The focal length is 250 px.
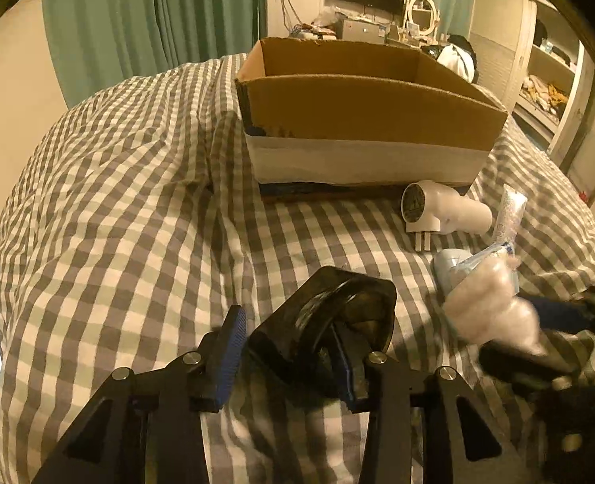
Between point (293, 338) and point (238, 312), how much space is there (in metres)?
0.029

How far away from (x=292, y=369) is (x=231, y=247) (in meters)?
0.093

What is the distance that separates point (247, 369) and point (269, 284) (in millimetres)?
54

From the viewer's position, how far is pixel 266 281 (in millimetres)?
151

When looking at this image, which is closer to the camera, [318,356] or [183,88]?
[318,356]

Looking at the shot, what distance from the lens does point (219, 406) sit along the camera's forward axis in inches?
2.41

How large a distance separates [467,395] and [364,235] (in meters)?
0.132

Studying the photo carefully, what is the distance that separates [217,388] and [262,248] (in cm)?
11.0

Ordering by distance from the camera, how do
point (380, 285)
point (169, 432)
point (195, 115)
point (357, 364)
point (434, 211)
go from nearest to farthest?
1. point (169, 432)
2. point (357, 364)
3. point (380, 285)
4. point (434, 211)
5. point (195, 115)

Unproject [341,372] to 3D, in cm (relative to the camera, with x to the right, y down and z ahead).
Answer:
(1.6, 4.6, 7.7)

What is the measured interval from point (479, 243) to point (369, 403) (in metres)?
0.184

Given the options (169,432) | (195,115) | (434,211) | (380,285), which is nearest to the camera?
(169,432)

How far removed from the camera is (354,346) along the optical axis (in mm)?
85

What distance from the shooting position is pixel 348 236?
0.172 meters

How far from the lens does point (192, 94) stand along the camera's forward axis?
0.307 metres

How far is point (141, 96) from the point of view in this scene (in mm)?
322

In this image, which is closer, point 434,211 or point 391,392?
point 391,392

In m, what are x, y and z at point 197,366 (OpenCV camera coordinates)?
(-0.033, 0.041, 0.069)

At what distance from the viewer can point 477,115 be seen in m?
0.116

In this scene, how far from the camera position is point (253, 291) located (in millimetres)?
147

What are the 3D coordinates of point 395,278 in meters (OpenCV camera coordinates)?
(0.066, 0.024, 0.153)

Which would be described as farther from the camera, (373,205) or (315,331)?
(373,205)

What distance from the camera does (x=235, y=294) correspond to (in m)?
0.146
